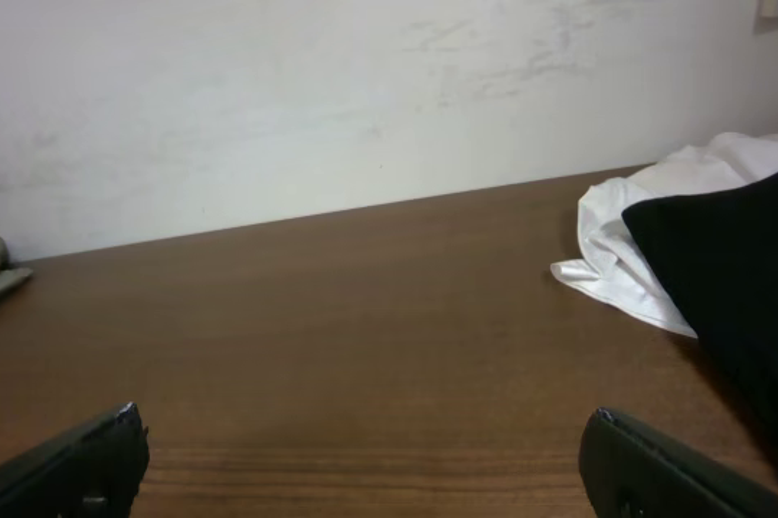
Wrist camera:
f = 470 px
### How far across, left or right, is the shorts located at <757, 274> from the jaws?
1. left 28.6 cm
2. right 28.6 cm
2

### Please estimate the fingertips' distance from the T-shirt located at <627, 266>.
1. 37.4 cm
2. 18.7 cm
3. 26.4 cm
1

### How far in front of the end effector tip, along its axis, is the shorts located at <757, 274>?
1. 97.1 cm
2. 11.4 cm
3. 47.5 cm
4. 23.3 cm
4

